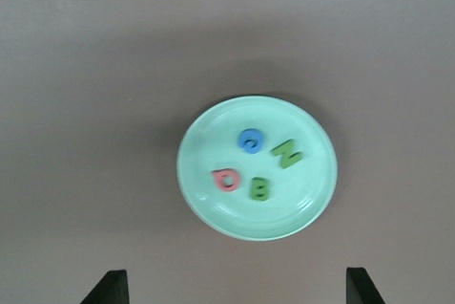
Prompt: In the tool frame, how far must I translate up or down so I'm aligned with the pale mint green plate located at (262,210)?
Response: down: 7.6cm

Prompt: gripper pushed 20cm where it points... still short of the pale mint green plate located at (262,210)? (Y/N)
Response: Y

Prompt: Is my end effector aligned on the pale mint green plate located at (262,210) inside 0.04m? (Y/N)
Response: N

